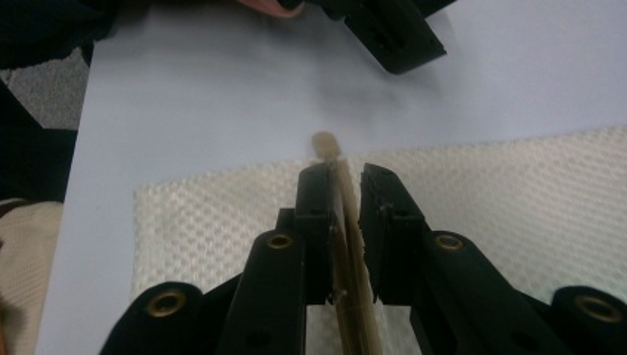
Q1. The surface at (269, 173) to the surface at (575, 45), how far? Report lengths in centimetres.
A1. About 18.7 cm

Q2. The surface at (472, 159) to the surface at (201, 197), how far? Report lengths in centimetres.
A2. About 12.5 cm

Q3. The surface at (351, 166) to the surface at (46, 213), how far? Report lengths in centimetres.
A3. About 20.5 cm

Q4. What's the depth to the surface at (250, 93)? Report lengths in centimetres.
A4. About 16.4 cm

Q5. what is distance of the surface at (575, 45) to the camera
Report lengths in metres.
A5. About 0.180 m

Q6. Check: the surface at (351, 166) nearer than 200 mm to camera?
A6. Yes

